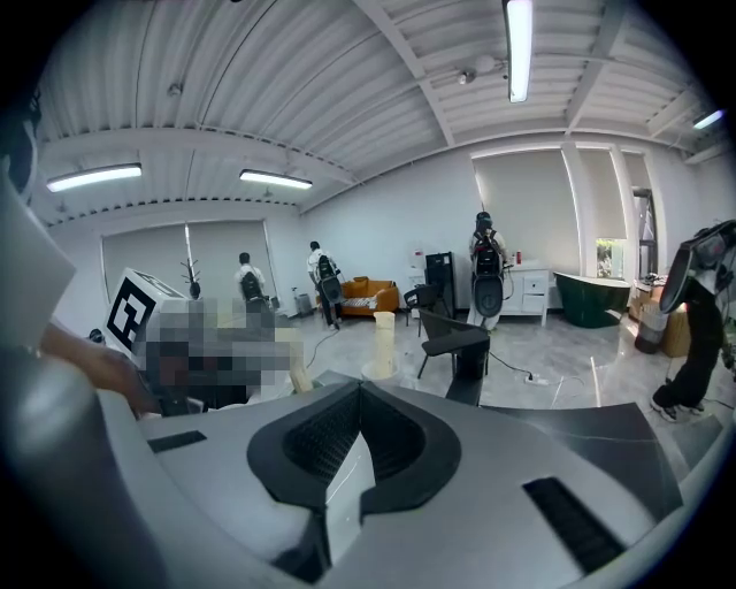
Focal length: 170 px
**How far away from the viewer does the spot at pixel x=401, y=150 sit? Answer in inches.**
93.3 inches

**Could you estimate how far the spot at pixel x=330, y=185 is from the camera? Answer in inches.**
132.5 inches

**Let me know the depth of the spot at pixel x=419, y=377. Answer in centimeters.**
143.4 centimeters

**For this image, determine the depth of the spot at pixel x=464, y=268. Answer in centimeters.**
254.2 centimeters

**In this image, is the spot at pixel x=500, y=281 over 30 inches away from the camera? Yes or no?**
yes

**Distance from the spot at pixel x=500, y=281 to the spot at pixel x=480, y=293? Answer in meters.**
0.247 meters

